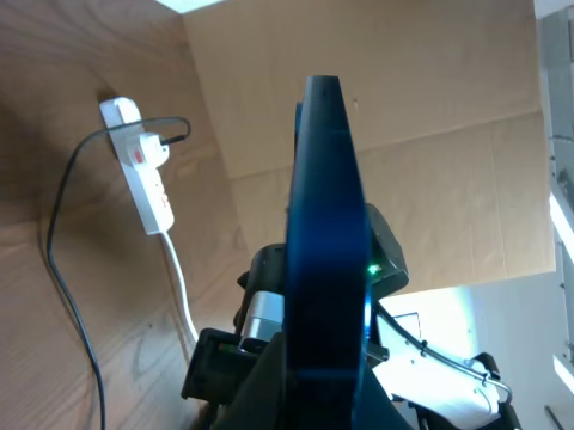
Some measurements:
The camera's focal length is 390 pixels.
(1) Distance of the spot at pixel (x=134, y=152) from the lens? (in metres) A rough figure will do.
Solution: 0.56
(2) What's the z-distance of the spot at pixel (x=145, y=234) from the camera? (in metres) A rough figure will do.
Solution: 0.62
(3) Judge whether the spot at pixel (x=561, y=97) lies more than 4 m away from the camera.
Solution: Nope
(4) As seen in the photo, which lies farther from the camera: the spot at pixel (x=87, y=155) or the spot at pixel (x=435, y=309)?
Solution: spot at pixel (x=435, y=309)
